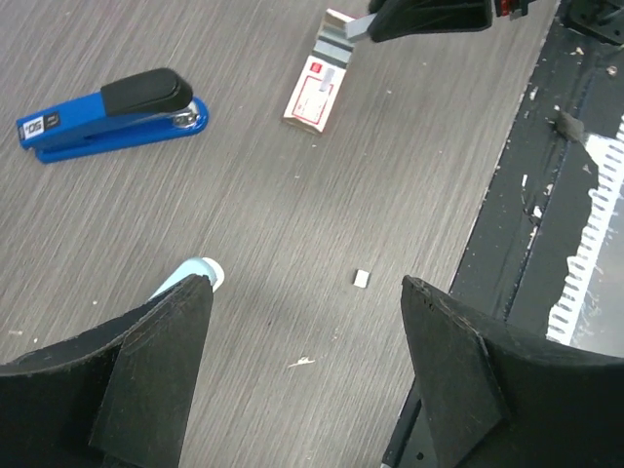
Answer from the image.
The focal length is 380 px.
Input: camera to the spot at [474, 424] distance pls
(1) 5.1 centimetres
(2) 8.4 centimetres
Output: (2)
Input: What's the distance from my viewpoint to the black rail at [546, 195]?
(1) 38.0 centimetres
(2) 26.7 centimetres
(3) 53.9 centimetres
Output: (1)
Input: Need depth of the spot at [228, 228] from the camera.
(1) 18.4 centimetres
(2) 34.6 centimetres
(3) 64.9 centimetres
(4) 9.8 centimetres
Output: (2)
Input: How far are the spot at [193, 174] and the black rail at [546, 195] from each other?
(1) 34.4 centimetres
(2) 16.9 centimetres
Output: (1)
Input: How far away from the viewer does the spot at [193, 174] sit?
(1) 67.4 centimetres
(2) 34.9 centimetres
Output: (2)
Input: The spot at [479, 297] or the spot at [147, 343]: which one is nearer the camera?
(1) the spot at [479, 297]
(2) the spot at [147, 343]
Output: (2)
